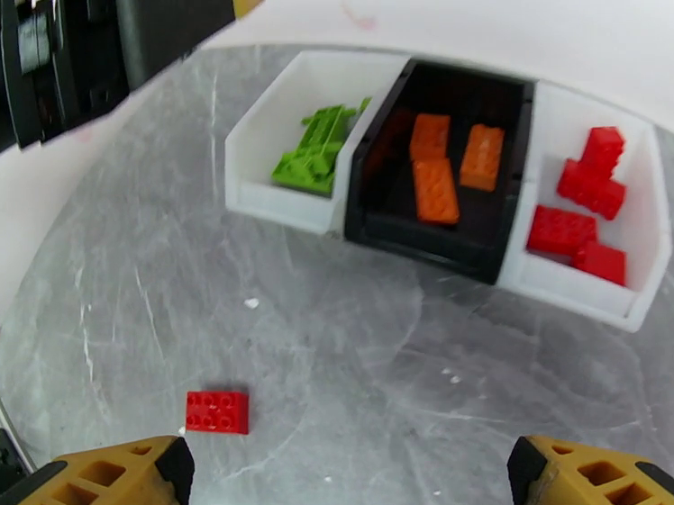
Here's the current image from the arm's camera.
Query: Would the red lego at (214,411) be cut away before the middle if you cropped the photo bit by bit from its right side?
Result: no
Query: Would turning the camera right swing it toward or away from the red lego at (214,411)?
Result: away from
